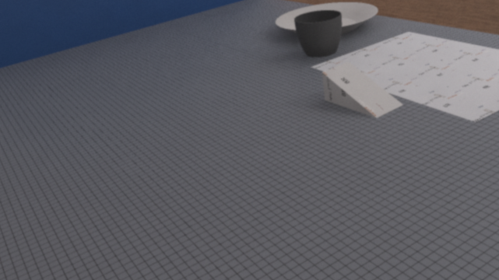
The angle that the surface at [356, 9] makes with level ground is 31°.
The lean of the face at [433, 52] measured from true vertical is 90°.
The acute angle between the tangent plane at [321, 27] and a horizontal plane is 88°.
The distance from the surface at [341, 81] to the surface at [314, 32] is 0.182 m.
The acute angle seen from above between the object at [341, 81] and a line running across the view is 55°.
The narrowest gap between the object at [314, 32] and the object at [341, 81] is 0.139 m.
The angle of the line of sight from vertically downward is 64°.
